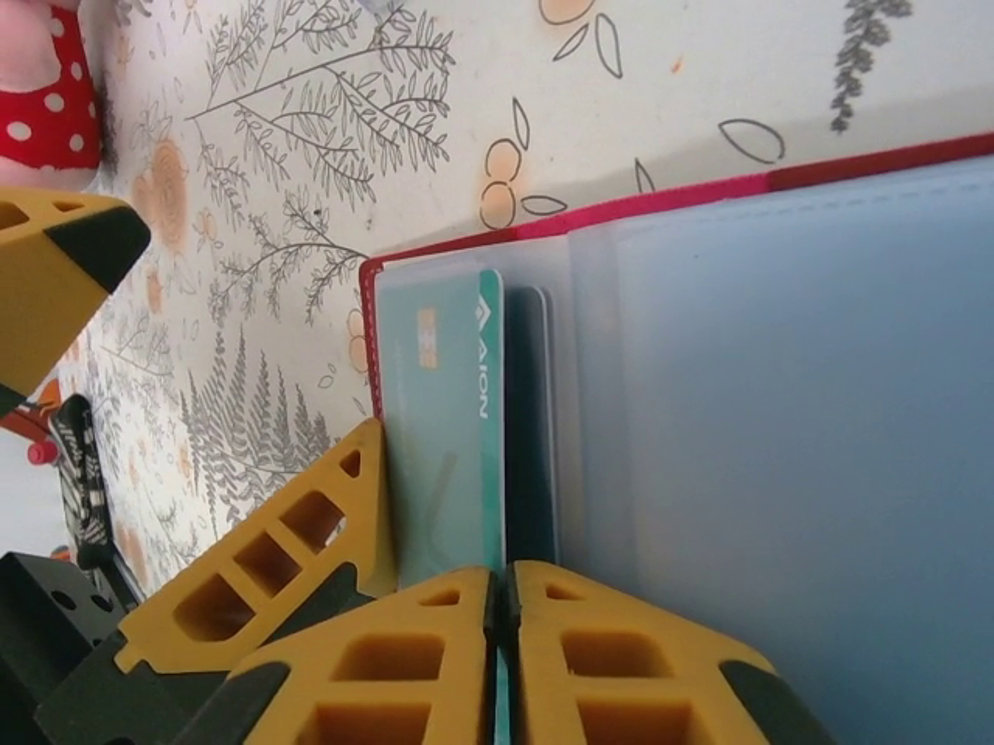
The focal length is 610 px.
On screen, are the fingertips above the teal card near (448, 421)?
No
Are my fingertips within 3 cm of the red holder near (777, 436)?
No
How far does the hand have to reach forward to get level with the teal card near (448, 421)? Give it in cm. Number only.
3.0
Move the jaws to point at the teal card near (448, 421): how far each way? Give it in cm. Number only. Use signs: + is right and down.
-1.0, -1.3
